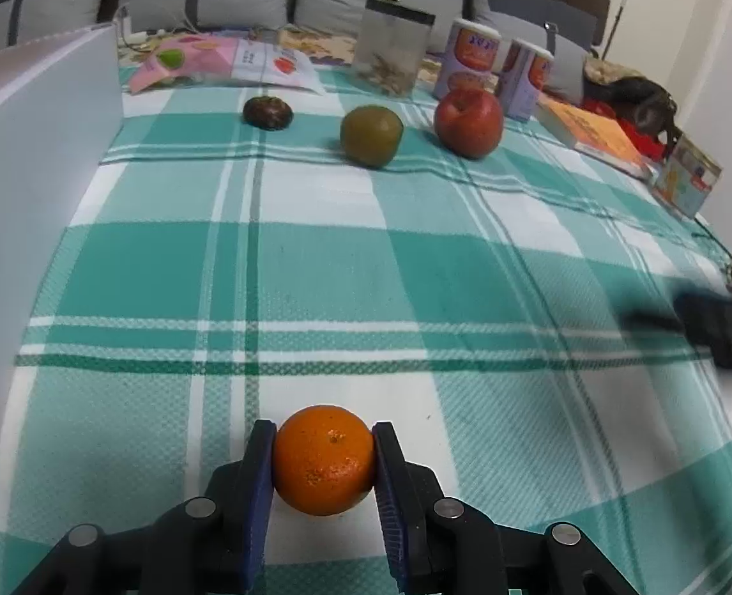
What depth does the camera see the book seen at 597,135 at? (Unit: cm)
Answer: 52.5 centimeters
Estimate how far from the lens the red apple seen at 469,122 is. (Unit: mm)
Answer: 315 millimeters
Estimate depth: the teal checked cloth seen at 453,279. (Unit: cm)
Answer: 22.2 centimeters
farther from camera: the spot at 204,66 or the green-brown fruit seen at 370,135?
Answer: The spot at 204,66
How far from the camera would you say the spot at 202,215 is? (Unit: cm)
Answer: 21.3 centimeters
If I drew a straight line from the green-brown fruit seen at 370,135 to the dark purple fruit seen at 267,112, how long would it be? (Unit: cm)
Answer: 9.6 centimeters
